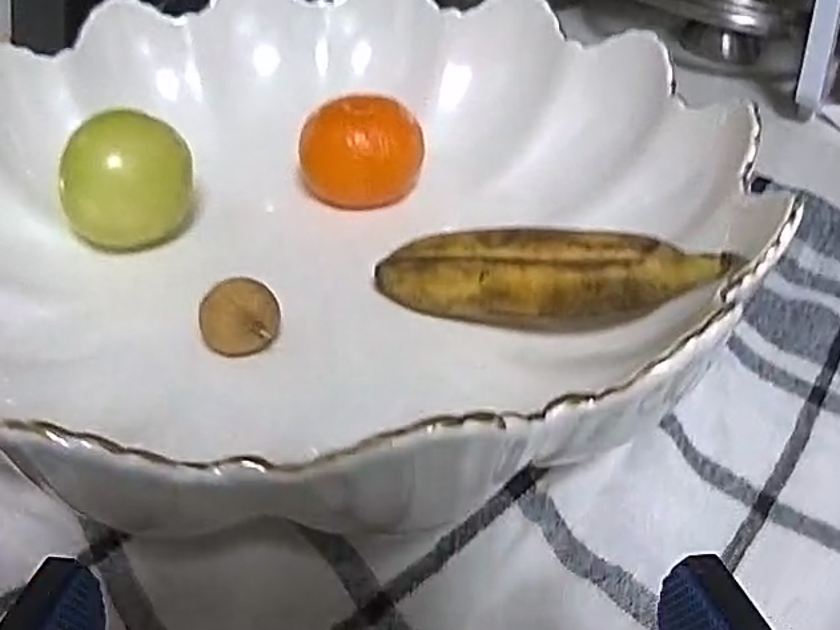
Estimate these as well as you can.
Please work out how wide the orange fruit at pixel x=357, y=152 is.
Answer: Around 4.5 centimetres.
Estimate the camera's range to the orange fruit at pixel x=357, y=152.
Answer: Around 28.5 centimetres.
